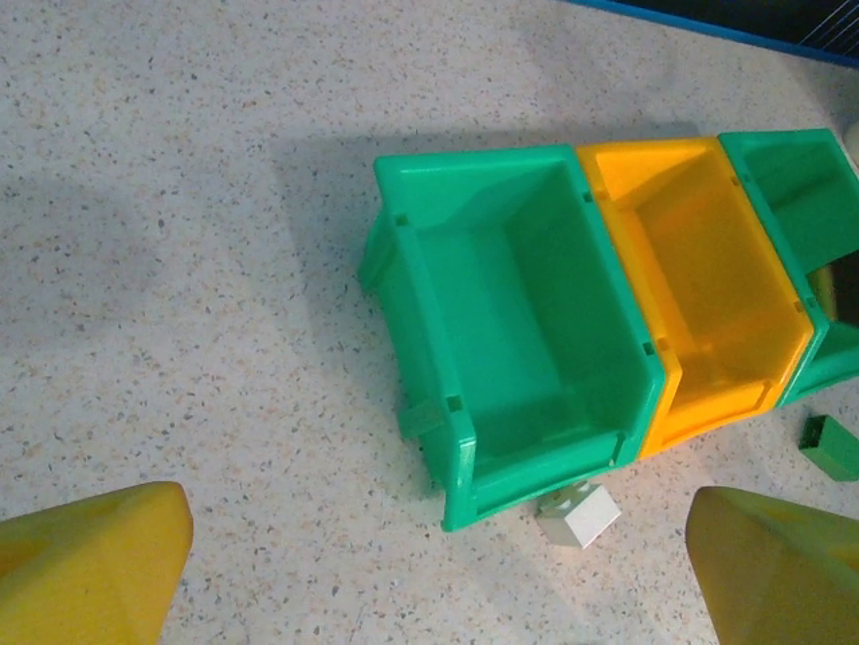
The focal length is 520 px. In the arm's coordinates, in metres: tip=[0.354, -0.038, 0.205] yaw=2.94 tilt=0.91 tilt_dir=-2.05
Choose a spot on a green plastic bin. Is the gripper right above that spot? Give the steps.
Green plastic bin: pixel (532, 370)
Spot straight below the gripper: (310, 524)
Offset right in the picture ≈ 0.128 m
Offset up in the picture ≈ 0.093 m
Picture right, in the arm's axes = (cos(yaw), sin(yaw)) = (cos(2.94), sin(2.94)) = (-0.980, 0.200)
Picture up, in the arm's axes = (-sin(yaw), cos(yaw)) = (-0.200, -0.980)
Move = offset right × picture right + offset up × picture up = 0.128 × (-0.980, 0.200) + 0.093 × (-0.200, -0.980) = (-0.144, -0.066) m
New position = tip + move = (0.354, -0.038) + (-0.144, -0.066) = (0.210, -0.104) m
Distance to move = √((-0.144)² + (-0.066)²) = 0.158 m
Lined up (within 0.02 m)? 0.158 ≥ 0.02, so no
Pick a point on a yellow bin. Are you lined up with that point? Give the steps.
Yellow bin: pixel (729, 323)
Spot straight below the gripper: (310, 524)
Offset right in the picture ≈ 0.261 m
Offset up in the picture ≈ 0.130 m
Picture right, in the arm's axes = (cos(yaw), sin(yaw)) = (cos(2.94), sin(2.94)) = (-0.980, 0.200)
Picture up, in the arm's axes = (-sin(yaw), cos(yaw)) = (-0.200, -0.980)
Move = offset right × picture right + offset up × picture up = 0.261 × (-0.980, 0.200) + 0.130 × (-0.200, -0.980) = (-0.282, -0.075) m
New position = tip + move = (0.354, -0.038) + (-0.282, -0.075) = (0.072, -0.113) m
Distance to move = √((-0.282)² + (-0.075)²) = 0.292 m
Lined up (within 0.02 m)? 0.292 ≥ 0.02, so no
